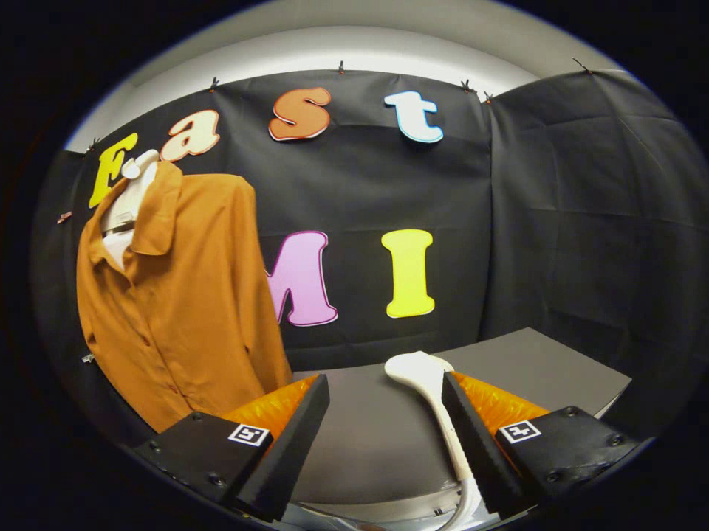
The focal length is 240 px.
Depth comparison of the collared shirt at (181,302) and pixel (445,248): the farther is pixel (445,248).
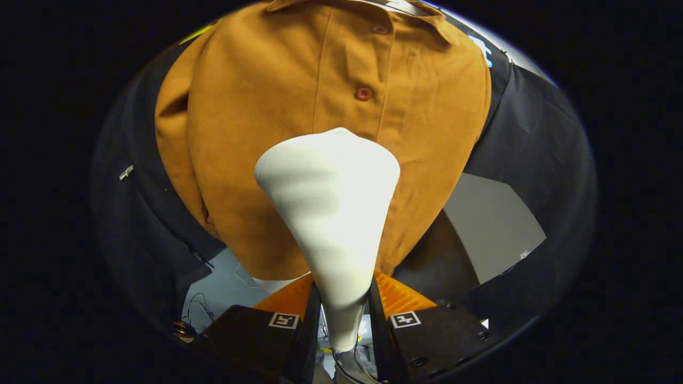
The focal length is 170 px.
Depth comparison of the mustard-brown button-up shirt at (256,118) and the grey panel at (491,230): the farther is the grey panel.
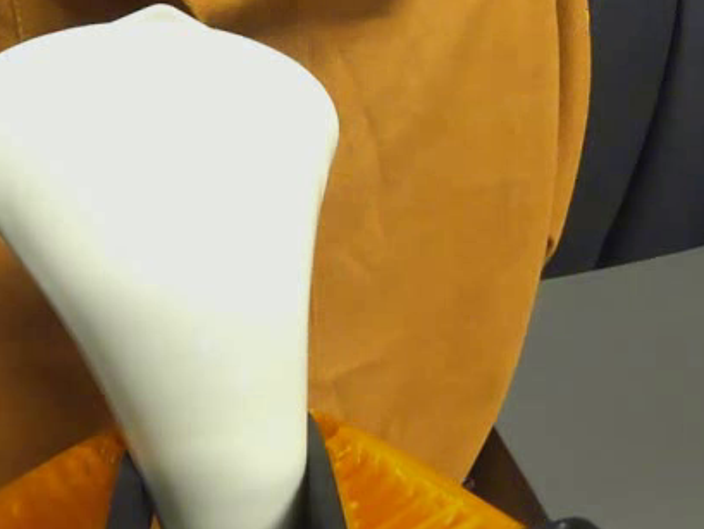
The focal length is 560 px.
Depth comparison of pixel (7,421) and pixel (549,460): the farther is pixel (549,460).
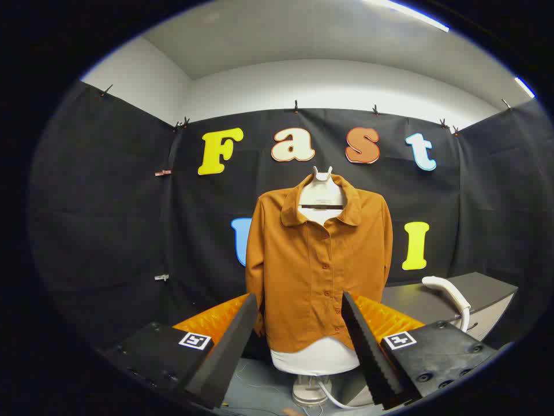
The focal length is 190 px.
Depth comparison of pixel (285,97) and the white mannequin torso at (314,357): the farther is pixel (285,97).
